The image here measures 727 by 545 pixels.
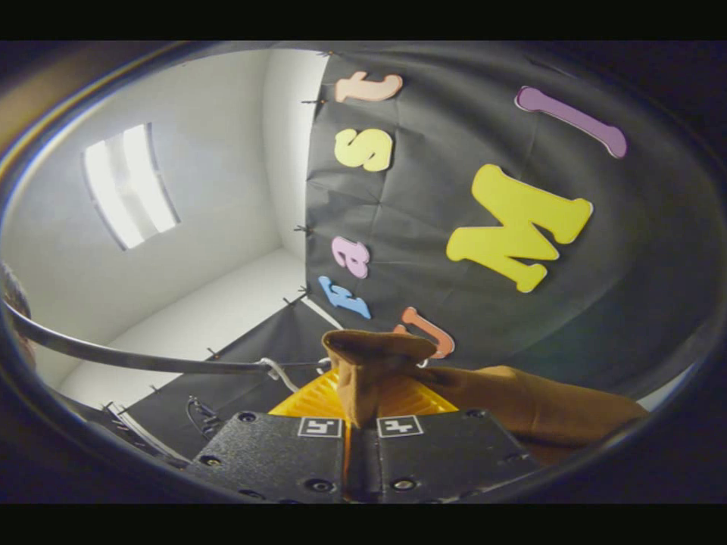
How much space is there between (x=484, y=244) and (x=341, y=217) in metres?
0.52

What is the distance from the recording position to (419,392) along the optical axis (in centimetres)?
9.7

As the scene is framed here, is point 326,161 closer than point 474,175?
No

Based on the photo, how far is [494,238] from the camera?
1.704ft

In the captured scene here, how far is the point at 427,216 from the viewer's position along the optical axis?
616 millimetres

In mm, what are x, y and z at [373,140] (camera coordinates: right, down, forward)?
(32, -443, 557)

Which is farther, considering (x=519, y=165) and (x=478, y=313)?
(x=478, y=313)

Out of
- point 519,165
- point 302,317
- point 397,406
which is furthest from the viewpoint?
point 302,317

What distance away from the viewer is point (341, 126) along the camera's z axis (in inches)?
23.12

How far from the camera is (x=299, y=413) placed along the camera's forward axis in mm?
78

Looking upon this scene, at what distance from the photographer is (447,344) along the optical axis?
0.88 m

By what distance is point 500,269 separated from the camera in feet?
1.83

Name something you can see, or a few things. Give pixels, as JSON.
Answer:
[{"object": "rod", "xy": [131, 357]}]

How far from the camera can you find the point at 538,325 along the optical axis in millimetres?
549

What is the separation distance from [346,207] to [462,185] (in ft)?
1.43

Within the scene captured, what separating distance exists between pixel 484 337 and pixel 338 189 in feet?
2.66

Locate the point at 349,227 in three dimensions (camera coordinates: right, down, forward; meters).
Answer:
(-0.052, -0.193, 0.851)

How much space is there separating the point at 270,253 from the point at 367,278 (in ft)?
5.20
